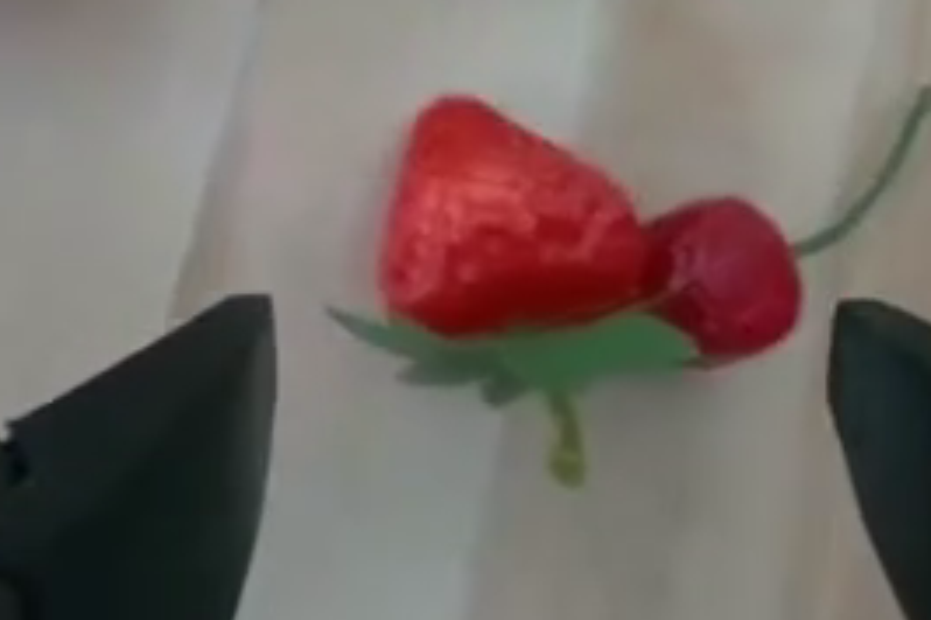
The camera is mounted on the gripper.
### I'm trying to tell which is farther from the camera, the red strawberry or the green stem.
the green stem

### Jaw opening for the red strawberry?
0.031 metres

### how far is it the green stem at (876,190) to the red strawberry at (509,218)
0.069 metres

